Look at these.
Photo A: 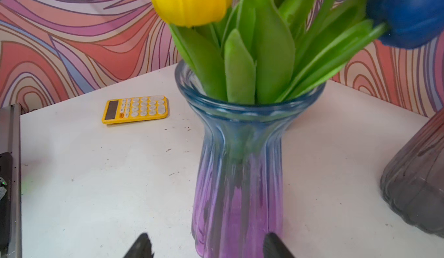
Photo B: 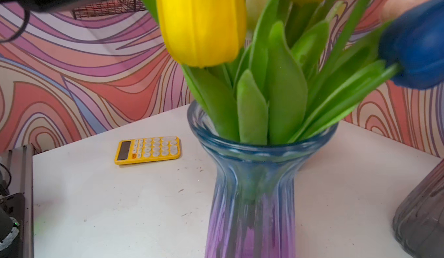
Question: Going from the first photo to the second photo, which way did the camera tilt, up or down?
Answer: up

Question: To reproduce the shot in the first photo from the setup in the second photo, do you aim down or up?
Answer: down

